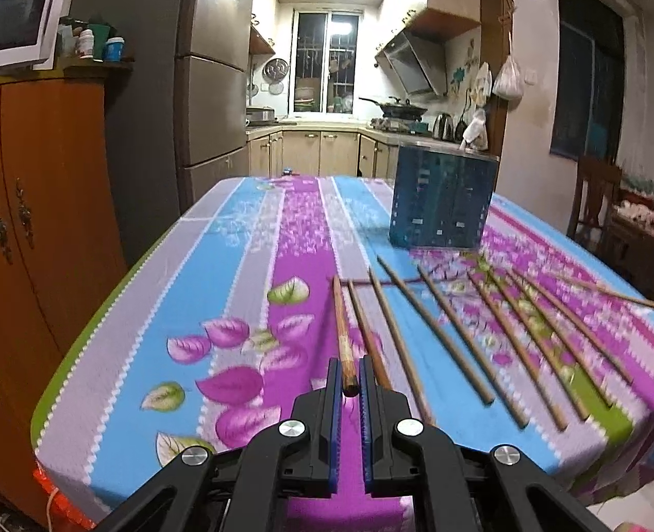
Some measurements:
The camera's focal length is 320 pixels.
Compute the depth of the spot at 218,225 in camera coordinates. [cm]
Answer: 49.6 centimetres
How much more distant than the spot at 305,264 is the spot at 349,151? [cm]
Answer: 275.4 centimetres
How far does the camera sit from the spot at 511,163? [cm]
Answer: 150.3 centimetres
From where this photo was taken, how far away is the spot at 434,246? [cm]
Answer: 43.5 centimetres
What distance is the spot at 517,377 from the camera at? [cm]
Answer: 22.0 centimetres
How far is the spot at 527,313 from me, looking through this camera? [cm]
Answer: 30.3 centimetres
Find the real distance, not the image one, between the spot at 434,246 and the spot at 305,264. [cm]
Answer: 18.7 centimetres
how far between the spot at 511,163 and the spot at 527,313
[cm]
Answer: 158.0 centimetres
